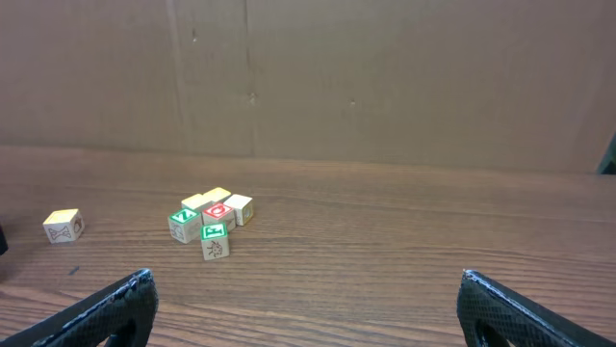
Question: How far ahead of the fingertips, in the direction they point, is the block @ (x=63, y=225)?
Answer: 25 cm or so.

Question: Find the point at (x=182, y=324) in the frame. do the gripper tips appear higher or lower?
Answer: In the frame, the gripper tips appear higher than the point at (x=182, y=324).

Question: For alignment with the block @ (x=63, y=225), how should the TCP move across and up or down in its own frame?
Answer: The gripper should go 31 cm left and 15 cm down.

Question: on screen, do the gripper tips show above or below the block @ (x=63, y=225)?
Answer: The gripper tips appear below the block @ (x=63, y=225) in the shot.

